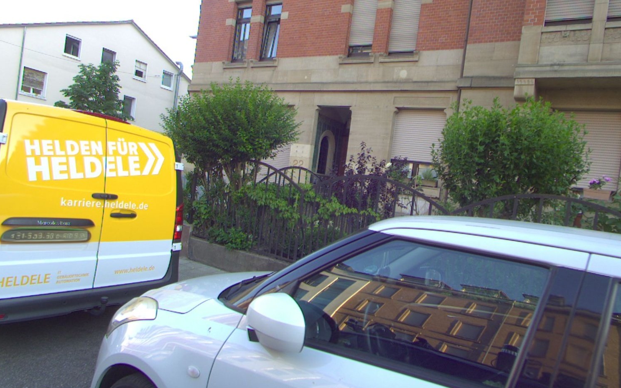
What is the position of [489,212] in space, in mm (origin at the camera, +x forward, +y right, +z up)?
(4630, 2045, -207)

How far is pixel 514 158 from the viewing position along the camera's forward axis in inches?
165

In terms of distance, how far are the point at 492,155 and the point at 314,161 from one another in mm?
9052

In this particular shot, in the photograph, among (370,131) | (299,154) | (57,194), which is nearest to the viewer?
(57,194)

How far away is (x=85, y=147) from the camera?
11.1ft

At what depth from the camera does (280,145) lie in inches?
268

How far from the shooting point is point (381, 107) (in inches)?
461

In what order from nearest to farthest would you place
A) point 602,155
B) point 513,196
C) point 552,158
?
point 552,158 → point 513,196 → point 602,155

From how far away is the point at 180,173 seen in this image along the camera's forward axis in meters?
4.03

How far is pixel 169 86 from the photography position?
3685 cm

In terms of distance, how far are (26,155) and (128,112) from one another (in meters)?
34.0

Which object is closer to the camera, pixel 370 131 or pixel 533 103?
pixel 533 103

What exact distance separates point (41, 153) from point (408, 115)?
9.77m

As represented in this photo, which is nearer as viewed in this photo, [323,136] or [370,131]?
[370,131]

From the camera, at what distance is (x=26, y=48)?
27.3 meters

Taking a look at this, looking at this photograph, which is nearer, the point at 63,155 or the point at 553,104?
the point at 63,155

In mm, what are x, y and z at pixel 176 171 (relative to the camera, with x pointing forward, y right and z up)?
(4093, -1310, 210)

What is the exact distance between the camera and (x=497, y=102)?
14.3 ft

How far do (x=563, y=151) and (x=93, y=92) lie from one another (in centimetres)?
2765

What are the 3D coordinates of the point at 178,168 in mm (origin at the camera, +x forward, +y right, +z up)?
(4092, -1283, 245)

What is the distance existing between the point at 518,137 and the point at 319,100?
8.99 m

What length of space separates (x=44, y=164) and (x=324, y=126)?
35.8 feet

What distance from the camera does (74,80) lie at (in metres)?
25.7
